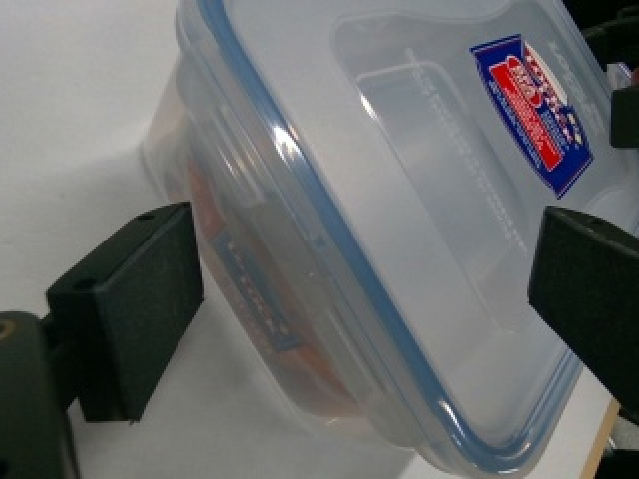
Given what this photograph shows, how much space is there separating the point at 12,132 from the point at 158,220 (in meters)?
0.06

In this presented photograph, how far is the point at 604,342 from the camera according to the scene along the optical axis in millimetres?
76

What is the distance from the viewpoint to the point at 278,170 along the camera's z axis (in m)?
0.08

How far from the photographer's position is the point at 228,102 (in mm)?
83

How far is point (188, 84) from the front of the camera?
0.292 ft

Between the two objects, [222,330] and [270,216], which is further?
[222,330]

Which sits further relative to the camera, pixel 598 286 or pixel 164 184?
pixel 164 184

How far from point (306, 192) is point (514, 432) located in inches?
2.53

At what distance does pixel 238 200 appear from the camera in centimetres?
9.3

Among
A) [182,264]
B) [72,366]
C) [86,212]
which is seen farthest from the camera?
[86,212]

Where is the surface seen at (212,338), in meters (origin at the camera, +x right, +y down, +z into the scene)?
(-0.031, 0.029, 0.129)

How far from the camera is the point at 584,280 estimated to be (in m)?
0.08

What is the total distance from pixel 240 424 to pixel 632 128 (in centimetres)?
17.3

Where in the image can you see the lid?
(394, 200)

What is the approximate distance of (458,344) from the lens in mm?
87

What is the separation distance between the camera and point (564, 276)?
0.280 ft

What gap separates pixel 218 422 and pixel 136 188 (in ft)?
0.24

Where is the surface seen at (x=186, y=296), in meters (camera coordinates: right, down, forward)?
(-0.030, 0.013, 0.101)
